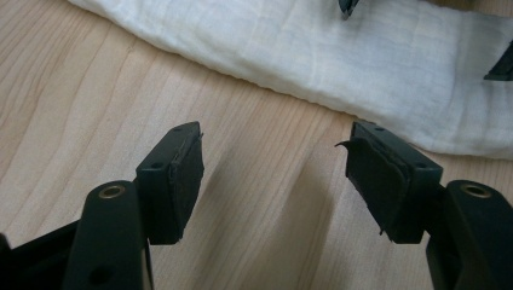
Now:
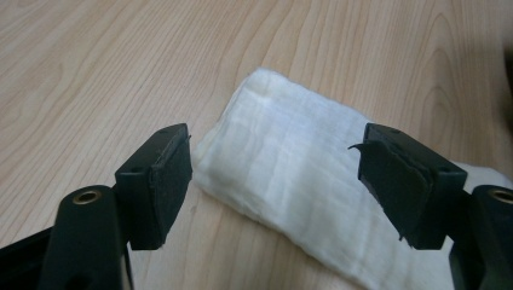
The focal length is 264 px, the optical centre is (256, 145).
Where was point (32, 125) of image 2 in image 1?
out of view
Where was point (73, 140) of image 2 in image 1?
out of view
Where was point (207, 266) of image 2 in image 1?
[134, 93]
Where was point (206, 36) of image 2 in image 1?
out of view
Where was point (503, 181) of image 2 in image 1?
[438, 52]
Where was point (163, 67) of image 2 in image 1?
out of view
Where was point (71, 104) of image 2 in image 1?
out of view
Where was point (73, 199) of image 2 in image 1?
on the gripper
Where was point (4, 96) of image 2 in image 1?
out of view
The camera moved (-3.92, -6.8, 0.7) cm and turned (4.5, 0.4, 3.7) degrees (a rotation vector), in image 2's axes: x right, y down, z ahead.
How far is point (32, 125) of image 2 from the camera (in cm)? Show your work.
Same point in image 1: out of view, so can't triangulate
Estimated depth ≈ 14.9 cm
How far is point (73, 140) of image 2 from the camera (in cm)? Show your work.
Same point in image 1: out of view, so can't triangulate
Estimated depth ≈ 14.6 cm
